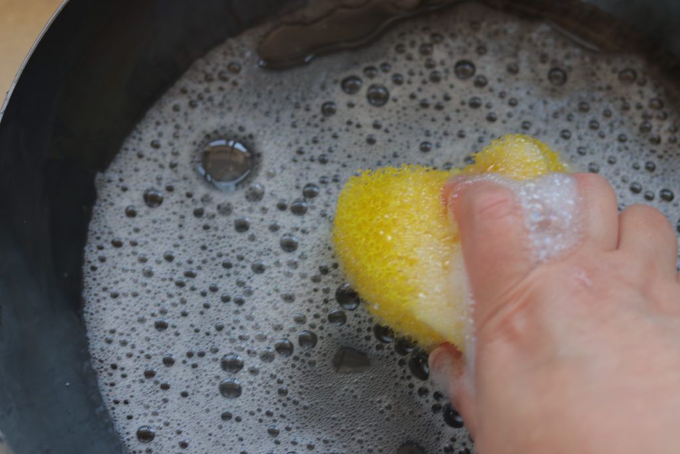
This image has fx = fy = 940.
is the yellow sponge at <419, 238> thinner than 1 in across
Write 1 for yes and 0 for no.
0
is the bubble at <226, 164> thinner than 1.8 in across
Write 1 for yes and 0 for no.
1
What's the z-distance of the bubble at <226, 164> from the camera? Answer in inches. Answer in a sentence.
The bubble at <226, 164> has a depth from the camera of 17.2 in.
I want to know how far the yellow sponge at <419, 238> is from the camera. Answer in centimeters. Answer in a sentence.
The distance between the lens and the yellow sponge at <419, 238> is 37.6 cm.
